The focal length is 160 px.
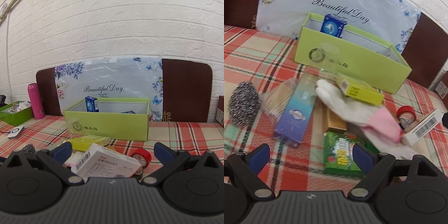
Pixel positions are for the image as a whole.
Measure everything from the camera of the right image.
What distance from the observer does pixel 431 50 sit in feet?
1.647

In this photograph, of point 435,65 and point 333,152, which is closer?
point 333,152

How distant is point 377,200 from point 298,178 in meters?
0.156

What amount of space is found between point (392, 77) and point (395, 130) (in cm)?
19.0

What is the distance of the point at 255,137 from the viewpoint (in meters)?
0.203

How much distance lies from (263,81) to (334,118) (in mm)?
148

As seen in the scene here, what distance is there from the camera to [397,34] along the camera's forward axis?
0.461 metres

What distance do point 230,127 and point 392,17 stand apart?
1.666ft

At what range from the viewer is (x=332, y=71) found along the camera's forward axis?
375 millimetres

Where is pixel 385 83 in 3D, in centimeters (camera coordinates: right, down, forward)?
(12.9, -7.2, 40.4)

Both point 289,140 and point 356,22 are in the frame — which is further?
point 356,22

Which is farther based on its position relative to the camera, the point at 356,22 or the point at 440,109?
the point at 440,109

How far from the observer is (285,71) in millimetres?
319

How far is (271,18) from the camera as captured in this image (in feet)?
1.328

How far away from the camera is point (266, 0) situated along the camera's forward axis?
1.174ft

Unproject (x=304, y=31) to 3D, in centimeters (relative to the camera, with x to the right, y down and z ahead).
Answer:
(-5.9, -16.5, 29.8)

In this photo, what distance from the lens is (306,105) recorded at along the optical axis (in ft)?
0.806
